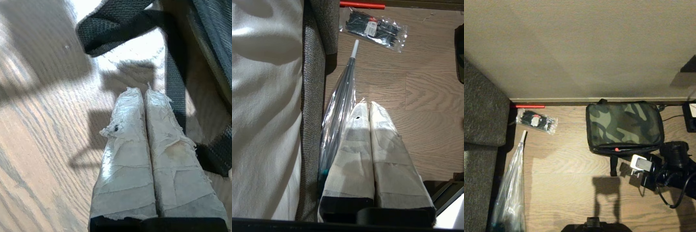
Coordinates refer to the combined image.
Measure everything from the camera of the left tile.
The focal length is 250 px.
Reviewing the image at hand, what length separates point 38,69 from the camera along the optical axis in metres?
0.32

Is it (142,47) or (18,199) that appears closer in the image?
(142,47)

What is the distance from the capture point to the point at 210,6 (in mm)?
144

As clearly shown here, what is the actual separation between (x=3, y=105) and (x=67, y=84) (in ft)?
0.30

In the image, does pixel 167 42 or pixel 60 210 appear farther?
pixel 60 210

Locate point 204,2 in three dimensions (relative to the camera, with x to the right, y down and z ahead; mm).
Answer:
(52, -67, 144)

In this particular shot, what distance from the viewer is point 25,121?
0.34 m

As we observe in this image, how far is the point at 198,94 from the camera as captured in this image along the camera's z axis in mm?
307

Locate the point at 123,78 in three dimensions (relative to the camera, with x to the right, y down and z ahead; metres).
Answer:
(0.010, -0.047, 0.315)

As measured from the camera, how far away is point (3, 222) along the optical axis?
0.39m

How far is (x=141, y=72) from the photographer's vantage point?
0.31 meters

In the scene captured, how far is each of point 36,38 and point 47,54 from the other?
23mm

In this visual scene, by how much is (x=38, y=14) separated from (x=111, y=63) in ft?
0.35

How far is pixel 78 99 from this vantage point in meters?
0.33

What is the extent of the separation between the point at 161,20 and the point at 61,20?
0.12 metres

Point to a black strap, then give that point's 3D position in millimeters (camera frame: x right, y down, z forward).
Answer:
(120, 22), at (4, -81, 214)

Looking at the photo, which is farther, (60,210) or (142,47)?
(60,210)

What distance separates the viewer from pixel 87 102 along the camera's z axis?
0.33 metres
